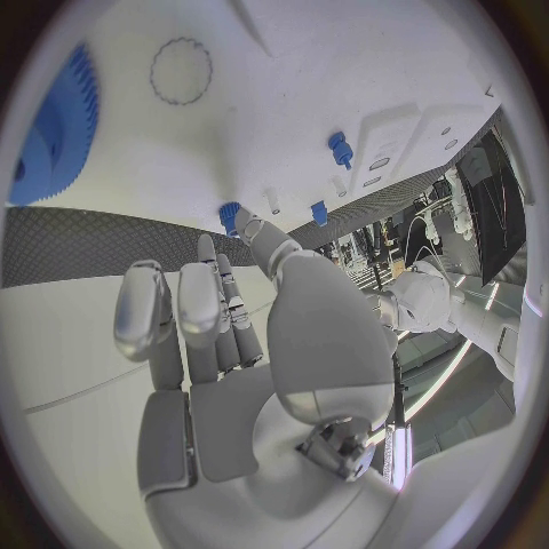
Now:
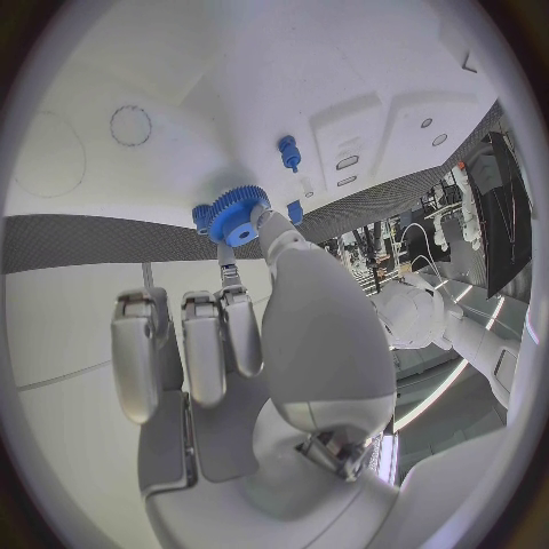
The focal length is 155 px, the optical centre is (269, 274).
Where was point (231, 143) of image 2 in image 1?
[289, 130]
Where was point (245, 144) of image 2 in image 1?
[301, 135]
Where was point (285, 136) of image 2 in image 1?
[337, 133]
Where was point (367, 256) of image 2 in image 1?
[368, 255]
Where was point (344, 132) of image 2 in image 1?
[387, 135]
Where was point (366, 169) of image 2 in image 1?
[390, 171]
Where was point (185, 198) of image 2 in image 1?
[220, 192]
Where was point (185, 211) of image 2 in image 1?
[213, 209]
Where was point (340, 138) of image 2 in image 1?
[382, 141]
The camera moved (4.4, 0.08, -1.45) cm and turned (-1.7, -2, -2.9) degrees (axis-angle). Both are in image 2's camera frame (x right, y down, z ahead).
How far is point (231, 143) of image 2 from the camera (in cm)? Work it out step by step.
Match in image 1: (289, 130)
Lens distortion: too large to triangulate
Depth ~ 8.9 cm
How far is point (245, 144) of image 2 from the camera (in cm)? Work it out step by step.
Match in image 1: (301, 135)
Lens distortion: too large to triangulate
Depth ~ 9.4 cm
